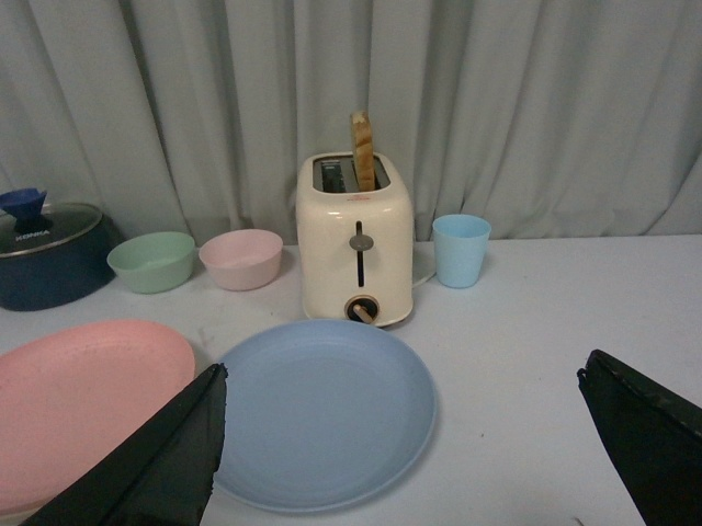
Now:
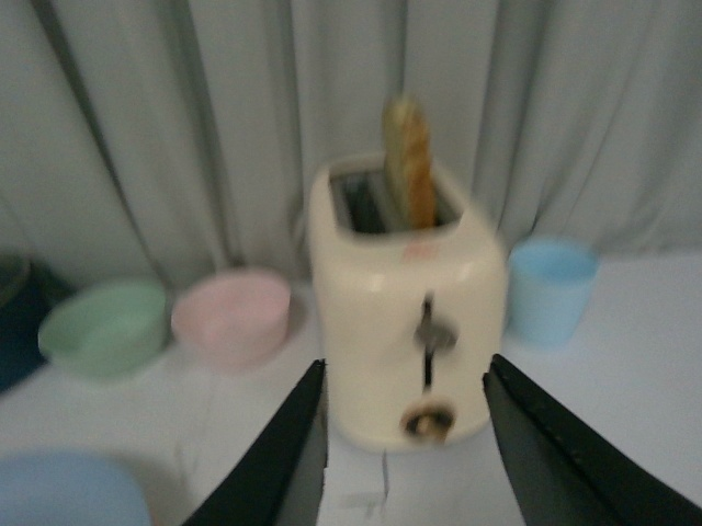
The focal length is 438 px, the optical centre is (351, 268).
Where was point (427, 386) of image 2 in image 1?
[360, 284]
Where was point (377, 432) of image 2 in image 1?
[330, 316]
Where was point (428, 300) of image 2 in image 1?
[361, 226]
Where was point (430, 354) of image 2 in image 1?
[361, 259]
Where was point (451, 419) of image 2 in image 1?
[377, 310]
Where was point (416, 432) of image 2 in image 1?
[353, 313]
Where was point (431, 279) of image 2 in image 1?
[363, 213]
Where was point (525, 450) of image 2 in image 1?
on the gripper
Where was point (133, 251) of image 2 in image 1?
[173, 211]
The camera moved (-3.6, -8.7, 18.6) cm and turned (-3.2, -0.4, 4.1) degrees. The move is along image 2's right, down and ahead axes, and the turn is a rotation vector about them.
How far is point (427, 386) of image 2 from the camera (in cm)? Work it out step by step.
Same point in image 1: (360, 284)
Lens distortion: small
Without the rotation = (360, 284) rotated by (3.2, 0.4, -4.1) degrees = (363, 259)
Disparity in y = 259 - 386 = -127 px
Pixels from centre = 259 - 268 = -9 px
Depth = (focal length * move down - pixels from centre * move ahead) / disparity = (438 * (-8.7) - (-9) * 18.6) / (-127) = (-3810.6 - (-167.4)) / (-127) = -3643.2 / (-127) = 28.7 cm
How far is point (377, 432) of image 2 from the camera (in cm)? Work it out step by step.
Same point in image 1: (330, 316)
Lens distortion: small
Without the rotation = (330, 316) rotated by (3.2, 0.4, -4.1) degrees = (336, 293)
Disparity in y = 293 - 432 = -139 px
Pixels from centre = 293 - 268 = 25 px
Depth = (focal length * move down - pixels from centre * move ahead) / disparity = (438 * (-8.7) - 25 * 18.6) / (-139) = (-3810.6 - 465) / (-139) = -4275.6 / (-139) = 30.8 cm
